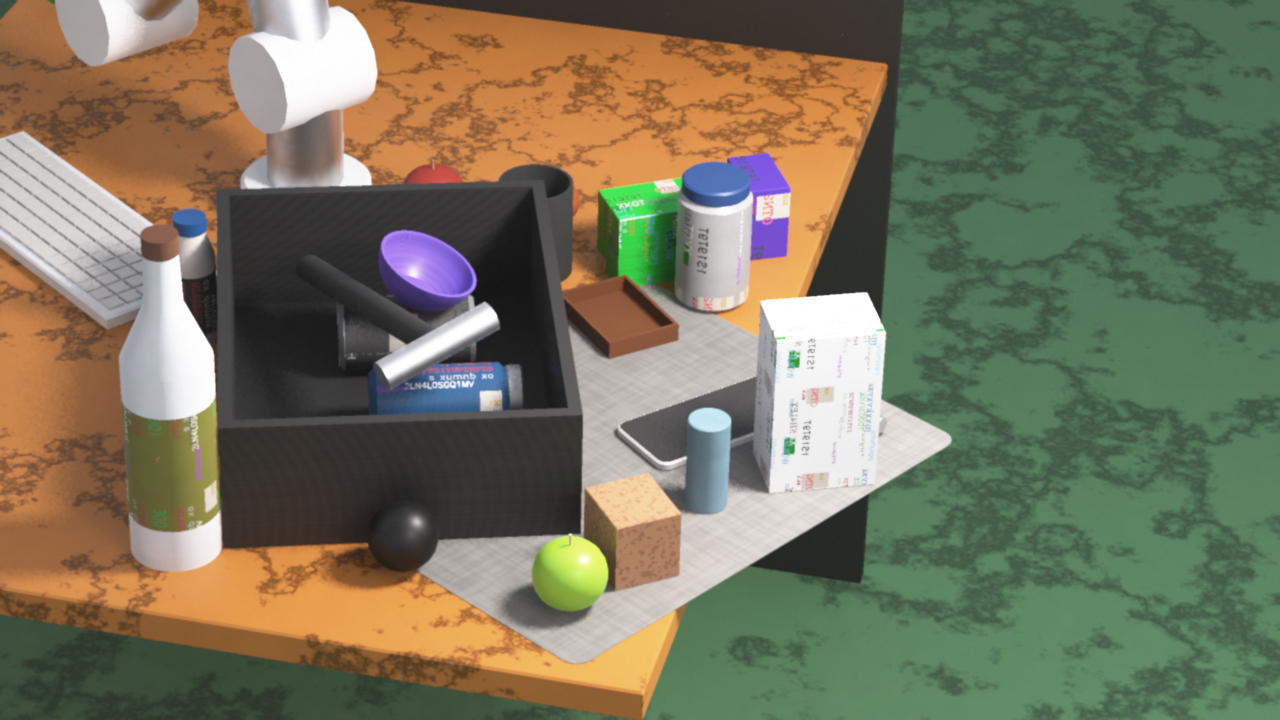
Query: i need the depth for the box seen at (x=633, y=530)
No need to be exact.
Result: ~2.9 metres
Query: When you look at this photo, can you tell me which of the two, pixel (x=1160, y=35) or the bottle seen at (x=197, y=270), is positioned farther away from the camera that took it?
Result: Pixel (x=1160, y=35)
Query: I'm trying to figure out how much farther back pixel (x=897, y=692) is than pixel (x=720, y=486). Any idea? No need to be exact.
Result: ~0.9 metres
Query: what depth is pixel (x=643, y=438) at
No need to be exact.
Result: ~3.1 metres
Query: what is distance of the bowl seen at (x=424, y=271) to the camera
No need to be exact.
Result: ~3.2 metres
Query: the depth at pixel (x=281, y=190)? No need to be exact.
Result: ~3.2 metres
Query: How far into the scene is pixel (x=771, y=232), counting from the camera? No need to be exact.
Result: ~3.3 metres
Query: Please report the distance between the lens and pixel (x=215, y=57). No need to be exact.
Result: ~3.7 metres
